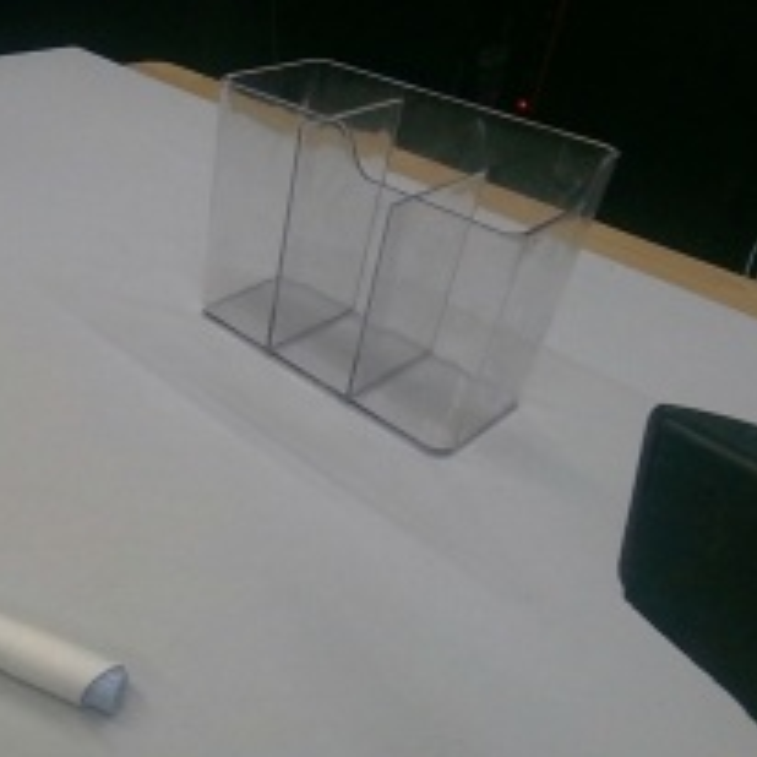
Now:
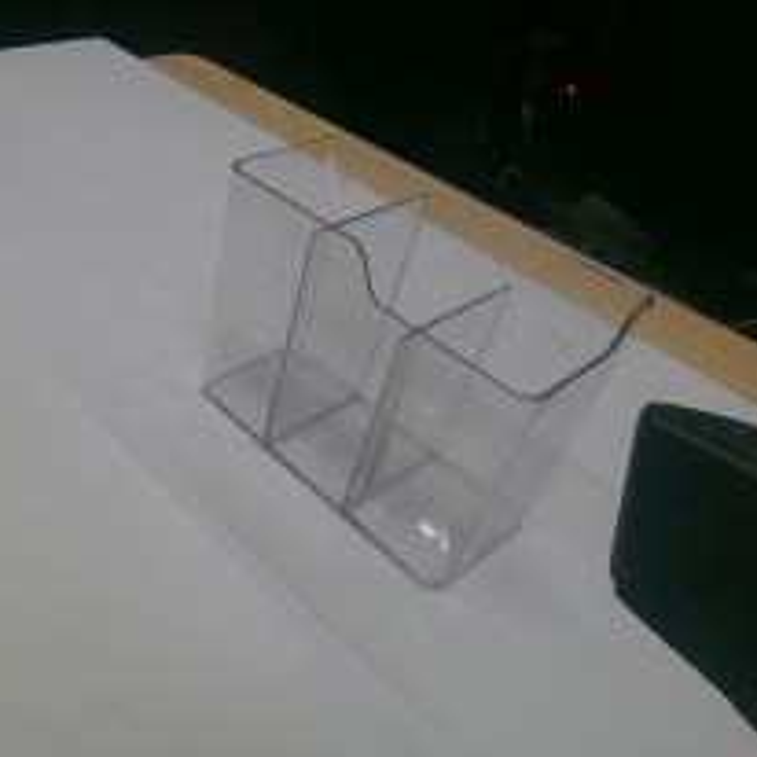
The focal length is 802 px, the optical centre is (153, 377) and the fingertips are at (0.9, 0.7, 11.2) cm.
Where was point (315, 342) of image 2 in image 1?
[306, 268]
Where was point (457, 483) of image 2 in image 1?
[450, 374]
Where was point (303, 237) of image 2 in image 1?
[292, 133]
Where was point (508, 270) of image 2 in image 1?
[489, 153]
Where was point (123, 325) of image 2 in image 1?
[120, 269]
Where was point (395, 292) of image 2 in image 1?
[384, 171]
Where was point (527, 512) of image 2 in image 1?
[521, 390]
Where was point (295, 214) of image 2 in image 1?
[284, 115]
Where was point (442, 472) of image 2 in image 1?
[436, 368]
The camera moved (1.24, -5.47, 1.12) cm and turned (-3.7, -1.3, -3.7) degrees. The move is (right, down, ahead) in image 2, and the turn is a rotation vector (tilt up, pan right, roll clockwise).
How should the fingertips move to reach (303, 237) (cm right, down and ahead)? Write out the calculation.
Match in image 1: (292, 133)
Lens distortion: small
Corrected for the turn = (292, 133) rotated by (3.7, 1.3, 3.7) degrees = (332, 84)
Parallax in y = 84 - 237 = -153 px
Pixels from centre = 84 - 377 = -293 px
Depth = (focal length * move down - pixels from centre * move ahead) / parallax = (802 * (-5.47) - (-293) * 1.12) / (-153) = (-4386.94 - (-328.16)) / (-153) = -4058.78 / (-153) = 26.5 cm
Right of the camera = (x - centre x) * depth / focal length = (303 - 153) * 26.5 / 802 = 5.0 cm
Down from the camera = (y - centre y) * depth / focal length = (237 - 377) * 26.5 / 802 = -4.6 cm
Offset = (right, down, depth) - fingertips = (5.0, -4.6, 26.5) - (0.9, 0.7, 11.2) = (4.1, -5.3, 15.3) cm
If I closed now, would that point be between the fingertips? no
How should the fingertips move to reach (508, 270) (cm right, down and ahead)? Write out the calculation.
Match in image 1: (489, 153)
Lens distortion: small
Corrected for the turn = (489, 153) rotated by (3.7, 1.3, 3.7) degrees = (533, 117)
Parallax in y = 117 - 270 = -153 px
Pixels from centre = 117 - 377 = -260 px
Depth = (focal length * move down - pixels from centre * move ahead) / parallax = (802 * (-5.47) - (-260) * 1.12) / (-153) = (-4386.94 - (-291.2)) / (-153) = -4095.74 / (-153) = 26.8 cm
Right of the camera = (x - centre x) * depth / focal length = (508 - 153) * 26.8 / 802 = 11.9 cm
Down from the camera = (y - centre y) * depth / focal length = (270 - 377) * 26.8 / 802 = -3.6 cm
Offset = (right, down, depth) - fingertips = (11.9, -3.6, 26.8) - (0.9, 0.7, 11.2) = (11.0, -4.3, 15.6) cm
If I closed now, would that point be between the fingertips? no
